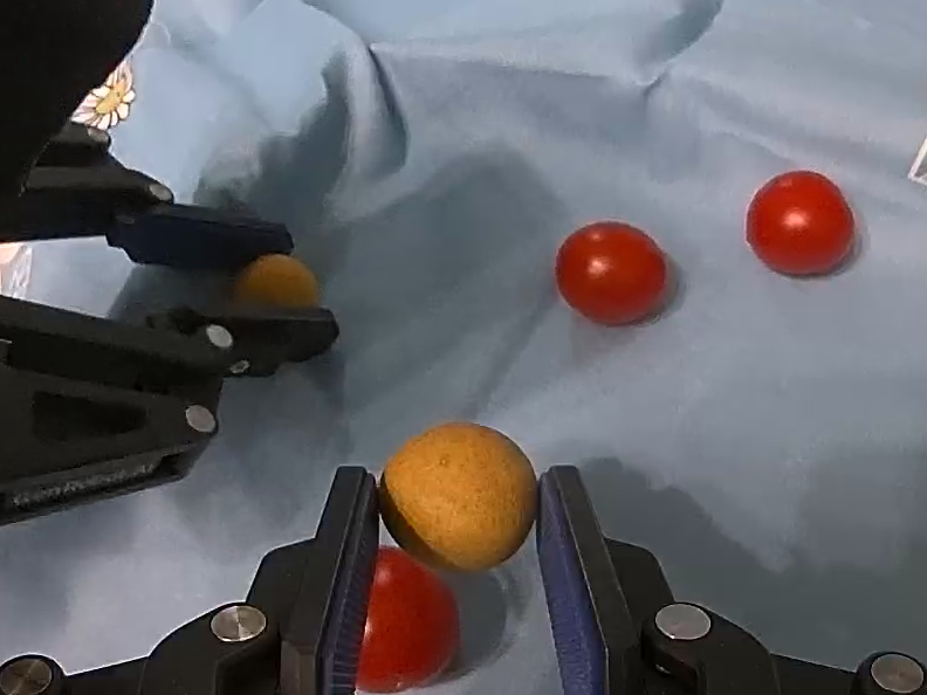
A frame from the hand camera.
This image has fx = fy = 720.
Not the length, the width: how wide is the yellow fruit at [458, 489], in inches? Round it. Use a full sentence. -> The yellow fruit at [458, 489] has a width of 1 inch.
